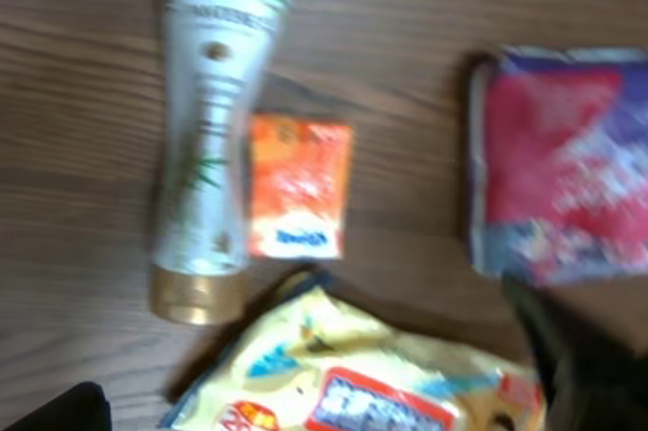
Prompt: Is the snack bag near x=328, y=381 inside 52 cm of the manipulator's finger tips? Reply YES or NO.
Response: YES

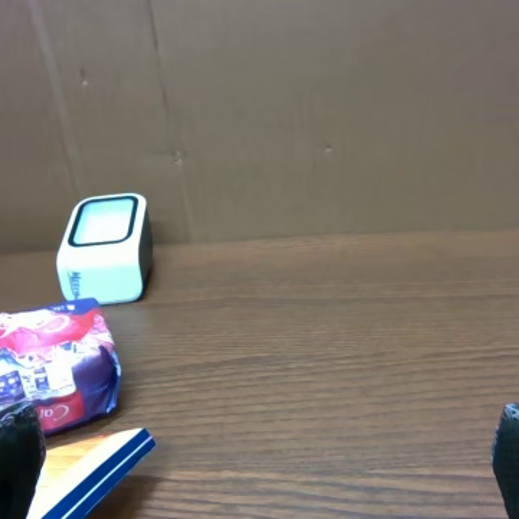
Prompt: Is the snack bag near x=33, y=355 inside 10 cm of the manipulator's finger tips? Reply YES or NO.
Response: NO

